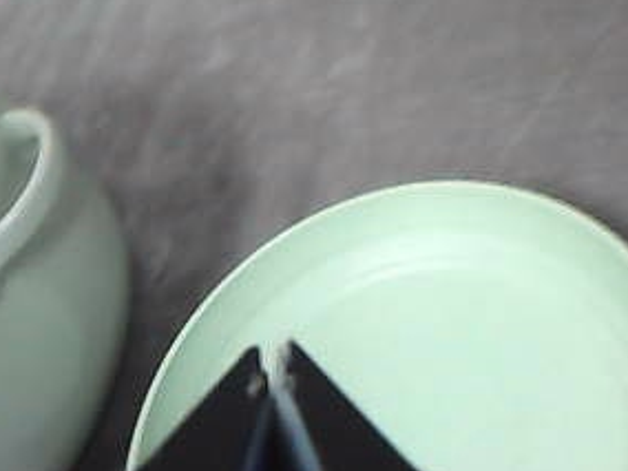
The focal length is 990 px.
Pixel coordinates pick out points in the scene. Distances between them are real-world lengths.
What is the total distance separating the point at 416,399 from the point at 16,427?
0.472 ft

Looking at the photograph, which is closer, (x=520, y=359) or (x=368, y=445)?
(x=368, y=445)

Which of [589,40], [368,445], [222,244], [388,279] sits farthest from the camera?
[222,244]

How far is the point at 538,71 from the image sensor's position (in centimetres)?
42.7

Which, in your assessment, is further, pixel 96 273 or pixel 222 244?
pixel 222 244

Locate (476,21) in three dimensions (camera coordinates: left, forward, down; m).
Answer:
(-0.076, 0.463, -0.100)

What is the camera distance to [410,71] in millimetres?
463

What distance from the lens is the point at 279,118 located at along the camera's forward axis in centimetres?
48.5

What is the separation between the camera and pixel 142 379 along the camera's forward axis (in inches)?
16.79

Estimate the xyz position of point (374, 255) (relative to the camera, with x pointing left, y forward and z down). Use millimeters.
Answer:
(-24, 394, 8)

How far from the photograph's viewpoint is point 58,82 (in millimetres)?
593

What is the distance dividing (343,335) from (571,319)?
0.087 metres

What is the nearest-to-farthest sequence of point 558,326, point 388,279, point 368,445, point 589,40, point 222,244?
point 368,445 < point 558,326 < point 388,279 < point 589,40 < point 222,244

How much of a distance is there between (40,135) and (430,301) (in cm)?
15.5

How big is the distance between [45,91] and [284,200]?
0.713ft

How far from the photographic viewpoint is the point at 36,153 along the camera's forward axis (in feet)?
1.185

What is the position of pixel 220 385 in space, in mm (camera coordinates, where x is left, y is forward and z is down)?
(11, 114, 17)

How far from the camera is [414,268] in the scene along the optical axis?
38.7cm

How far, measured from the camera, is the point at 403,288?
1.266 ft

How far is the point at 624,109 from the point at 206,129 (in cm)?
20.8

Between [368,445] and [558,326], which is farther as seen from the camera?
[558,326]

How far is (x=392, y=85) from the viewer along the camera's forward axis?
0.463 m

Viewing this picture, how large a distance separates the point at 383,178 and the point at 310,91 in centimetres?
7.7
